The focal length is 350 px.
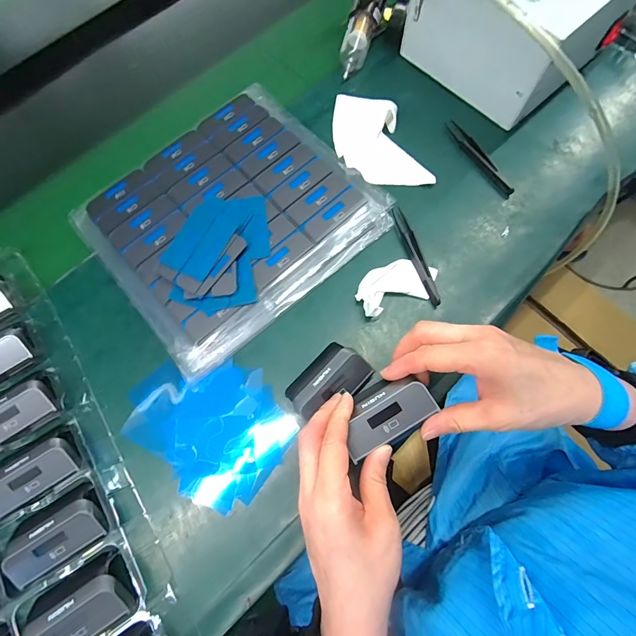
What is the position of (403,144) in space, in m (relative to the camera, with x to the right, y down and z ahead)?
(0.099, -0.200, 0.405)

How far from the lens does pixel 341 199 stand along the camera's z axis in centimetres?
36.5

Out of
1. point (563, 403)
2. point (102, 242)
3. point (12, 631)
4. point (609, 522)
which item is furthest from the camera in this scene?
point (102, 242)

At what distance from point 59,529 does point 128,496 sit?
1.95 inches

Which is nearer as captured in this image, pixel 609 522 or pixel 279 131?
pixel 609 522

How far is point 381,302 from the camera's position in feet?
1.140

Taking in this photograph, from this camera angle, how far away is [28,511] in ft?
0.959

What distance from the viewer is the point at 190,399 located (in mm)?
325

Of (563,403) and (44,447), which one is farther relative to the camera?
(44,447)

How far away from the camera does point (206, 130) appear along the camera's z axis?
39.9cm

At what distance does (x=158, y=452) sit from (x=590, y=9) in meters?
0.614

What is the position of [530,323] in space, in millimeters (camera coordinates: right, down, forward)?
(477, 12, 786)

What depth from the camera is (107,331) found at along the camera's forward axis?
351 millimetres

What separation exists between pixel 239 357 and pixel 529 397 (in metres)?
0.237

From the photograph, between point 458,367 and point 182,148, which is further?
point 182,148

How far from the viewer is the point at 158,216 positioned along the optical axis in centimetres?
36.8

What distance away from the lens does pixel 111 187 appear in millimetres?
389

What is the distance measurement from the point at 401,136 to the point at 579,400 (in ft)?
1.074

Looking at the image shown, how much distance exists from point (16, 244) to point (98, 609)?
36.5cm

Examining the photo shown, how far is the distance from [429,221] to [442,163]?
0.077 meters

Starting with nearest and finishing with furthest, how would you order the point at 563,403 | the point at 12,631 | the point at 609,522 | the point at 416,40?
the point at 609,522, the point at 563,403, the point at 12,631, the point at 416,40

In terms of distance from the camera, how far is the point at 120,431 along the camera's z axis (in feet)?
1.051

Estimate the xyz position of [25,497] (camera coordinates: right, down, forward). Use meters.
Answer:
(-0.242, 0.149, 0.291)
